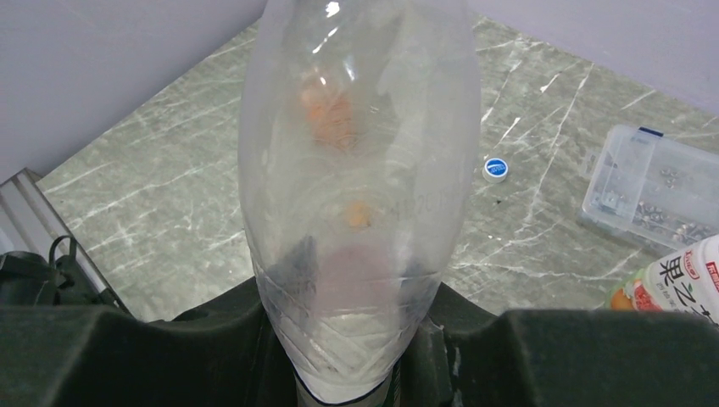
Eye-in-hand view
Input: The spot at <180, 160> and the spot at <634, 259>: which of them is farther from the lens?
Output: spot at <180, 160>
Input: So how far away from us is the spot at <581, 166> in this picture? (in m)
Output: 0.485
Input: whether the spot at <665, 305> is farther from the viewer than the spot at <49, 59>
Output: no
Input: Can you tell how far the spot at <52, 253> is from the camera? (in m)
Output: 0.477
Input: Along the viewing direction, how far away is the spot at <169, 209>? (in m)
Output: 0.518
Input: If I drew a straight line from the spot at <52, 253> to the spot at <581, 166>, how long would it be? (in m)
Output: 0.705
